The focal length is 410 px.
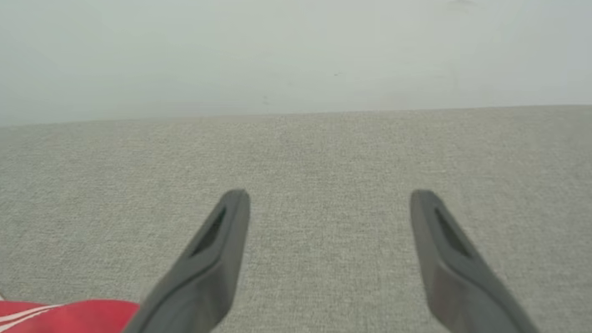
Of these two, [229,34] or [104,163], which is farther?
[229,34]

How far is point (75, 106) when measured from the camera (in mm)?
652

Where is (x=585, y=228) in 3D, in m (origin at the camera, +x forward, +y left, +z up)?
(0.254, -0.193, -0.041)

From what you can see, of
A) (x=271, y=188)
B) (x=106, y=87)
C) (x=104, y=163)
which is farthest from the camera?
(x=106, y=87)

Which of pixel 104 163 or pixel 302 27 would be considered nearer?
pixel 104 163

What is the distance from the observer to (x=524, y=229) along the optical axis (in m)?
0.257

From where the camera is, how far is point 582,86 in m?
0.545

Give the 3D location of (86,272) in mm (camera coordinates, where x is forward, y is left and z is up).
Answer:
(265, 133, -68)

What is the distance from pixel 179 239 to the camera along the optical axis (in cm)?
28.1

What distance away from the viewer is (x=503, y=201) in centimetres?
28.2

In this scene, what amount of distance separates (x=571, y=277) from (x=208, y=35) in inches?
19.96

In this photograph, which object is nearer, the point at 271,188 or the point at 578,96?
the point at 271,188

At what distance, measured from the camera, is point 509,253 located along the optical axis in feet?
0.796

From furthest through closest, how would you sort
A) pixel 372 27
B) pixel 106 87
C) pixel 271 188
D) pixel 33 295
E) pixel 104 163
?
pixel 106 87
pixel 372 27
pixel 104 163
pixel 271 188
pixel 33 295

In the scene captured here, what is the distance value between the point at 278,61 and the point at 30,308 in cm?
43.1

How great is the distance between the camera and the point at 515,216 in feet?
0.880

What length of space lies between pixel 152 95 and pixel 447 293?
61.6 centimetres

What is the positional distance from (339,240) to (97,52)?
1.651ft

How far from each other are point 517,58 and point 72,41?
62.0cm

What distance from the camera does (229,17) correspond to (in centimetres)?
55.3

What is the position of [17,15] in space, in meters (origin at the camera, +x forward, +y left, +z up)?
(0.581, 0.383, 0.208)

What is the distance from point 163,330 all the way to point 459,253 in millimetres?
59

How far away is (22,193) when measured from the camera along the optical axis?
350 mm
